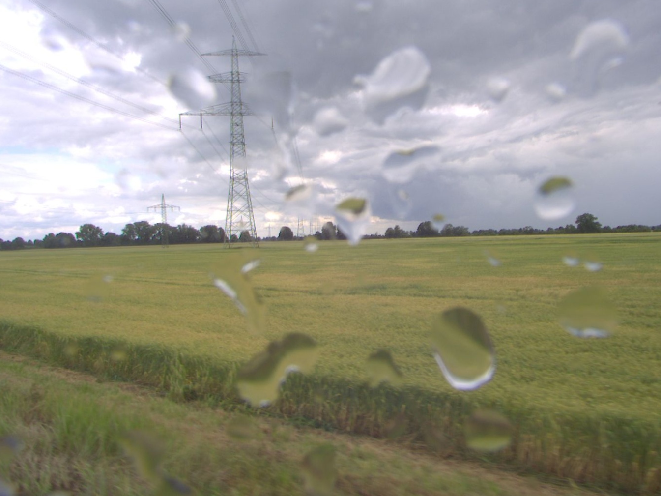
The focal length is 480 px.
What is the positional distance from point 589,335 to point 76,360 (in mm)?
11543

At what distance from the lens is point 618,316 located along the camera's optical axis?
508 inches

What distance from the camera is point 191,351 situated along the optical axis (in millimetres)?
9058

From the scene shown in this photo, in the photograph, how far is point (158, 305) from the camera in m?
18.4

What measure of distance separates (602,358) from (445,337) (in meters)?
3.32

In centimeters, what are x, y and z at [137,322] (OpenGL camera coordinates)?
(-539, -201, -1387)

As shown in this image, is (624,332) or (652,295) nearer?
(624,332)

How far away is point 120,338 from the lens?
10453 millimetres

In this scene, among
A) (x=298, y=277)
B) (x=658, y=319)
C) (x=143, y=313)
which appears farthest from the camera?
(x=298, y=277)

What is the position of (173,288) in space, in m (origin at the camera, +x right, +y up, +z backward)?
(-8.27, -2.08, -26.07)

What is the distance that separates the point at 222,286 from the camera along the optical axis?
1058 inches

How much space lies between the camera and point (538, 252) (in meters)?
60.7

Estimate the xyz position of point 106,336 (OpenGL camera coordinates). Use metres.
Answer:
(-4.93, -1.90, -10.95)

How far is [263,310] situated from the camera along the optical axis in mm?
16104

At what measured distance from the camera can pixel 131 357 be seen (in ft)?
32.5

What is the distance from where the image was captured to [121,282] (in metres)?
31.7

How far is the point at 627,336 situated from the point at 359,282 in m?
18.2

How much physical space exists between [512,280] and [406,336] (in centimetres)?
1732

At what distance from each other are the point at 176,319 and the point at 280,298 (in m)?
6.44

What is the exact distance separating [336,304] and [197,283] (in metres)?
13.9

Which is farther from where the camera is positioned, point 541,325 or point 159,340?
point 541,325

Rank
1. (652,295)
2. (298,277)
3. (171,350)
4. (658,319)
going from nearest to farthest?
(171,350), (658,319), (652,295), (298,277)

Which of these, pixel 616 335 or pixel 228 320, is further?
pixel 228 320
